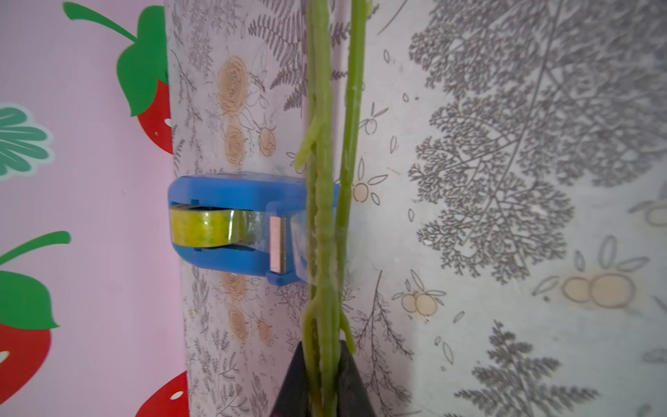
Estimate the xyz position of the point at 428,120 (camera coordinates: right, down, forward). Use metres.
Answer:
(0.043, -0.038, 0.098)

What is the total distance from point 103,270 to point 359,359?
10.08 inches

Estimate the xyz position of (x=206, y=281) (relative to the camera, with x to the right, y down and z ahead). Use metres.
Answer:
(-0.119, 0.061, 0.235)

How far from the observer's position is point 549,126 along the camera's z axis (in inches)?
3.05

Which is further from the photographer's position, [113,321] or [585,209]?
[113,321]

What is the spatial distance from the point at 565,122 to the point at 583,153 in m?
0.011

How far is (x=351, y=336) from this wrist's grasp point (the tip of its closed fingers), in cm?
4.3

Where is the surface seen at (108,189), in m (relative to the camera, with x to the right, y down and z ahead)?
(-0.212, -0.025, 0.227)

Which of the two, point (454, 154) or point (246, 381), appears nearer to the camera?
point (454, 154)

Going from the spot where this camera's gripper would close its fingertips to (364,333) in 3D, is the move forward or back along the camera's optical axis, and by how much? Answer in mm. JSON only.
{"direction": "forward", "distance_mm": 34}

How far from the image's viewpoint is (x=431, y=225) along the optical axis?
10.2cm

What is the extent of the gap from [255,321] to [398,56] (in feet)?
0.632

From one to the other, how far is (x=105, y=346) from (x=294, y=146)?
0.886 feet

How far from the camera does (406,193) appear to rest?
107 mm

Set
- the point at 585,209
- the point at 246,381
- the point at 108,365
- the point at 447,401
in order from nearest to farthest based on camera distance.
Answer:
the point at 585,209 → the point at 447,401 → the point at 246,381 → the point at 108,365

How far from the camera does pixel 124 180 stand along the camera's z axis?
0.774ft

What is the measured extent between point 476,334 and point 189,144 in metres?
0.254

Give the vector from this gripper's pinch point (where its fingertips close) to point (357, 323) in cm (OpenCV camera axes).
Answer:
(1.8, 0.6, 3.5)

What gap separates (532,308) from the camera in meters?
0.085

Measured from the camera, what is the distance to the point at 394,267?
114mm

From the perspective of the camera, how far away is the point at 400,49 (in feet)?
0.333

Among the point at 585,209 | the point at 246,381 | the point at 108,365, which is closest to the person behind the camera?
the point at 585,209

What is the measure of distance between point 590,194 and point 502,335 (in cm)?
5.5

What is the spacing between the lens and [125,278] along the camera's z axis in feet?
0.791

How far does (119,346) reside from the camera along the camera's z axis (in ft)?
0.785

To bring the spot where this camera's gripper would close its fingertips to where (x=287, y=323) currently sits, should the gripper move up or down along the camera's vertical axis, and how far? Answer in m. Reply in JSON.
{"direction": "down", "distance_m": 0.021}

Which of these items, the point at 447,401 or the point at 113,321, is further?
the point at 113,321
